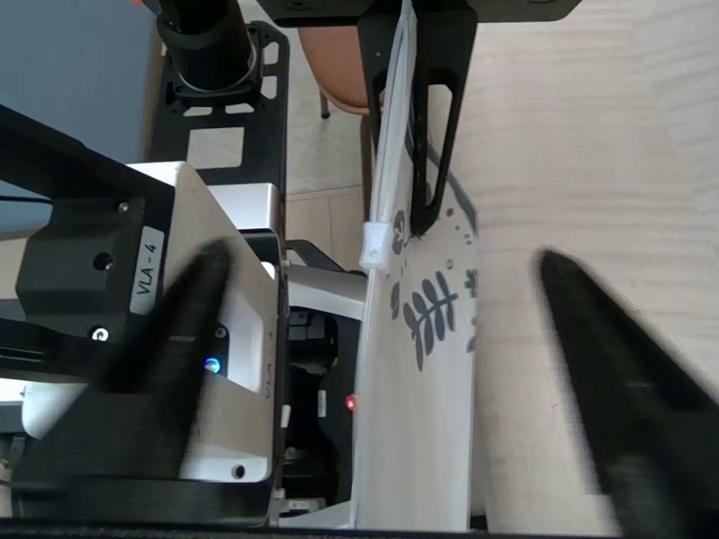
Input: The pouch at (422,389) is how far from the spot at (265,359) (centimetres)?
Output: ~27.3 cm.
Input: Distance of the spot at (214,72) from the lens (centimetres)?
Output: ~51.1 cm.
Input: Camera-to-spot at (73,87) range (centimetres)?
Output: ~107.8 cm.
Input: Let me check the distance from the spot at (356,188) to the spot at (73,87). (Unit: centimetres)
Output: ~69.6 cm.
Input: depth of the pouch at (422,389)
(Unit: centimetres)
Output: ~16.4 cm.
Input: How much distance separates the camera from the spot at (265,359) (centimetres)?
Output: ~41.4 cm.
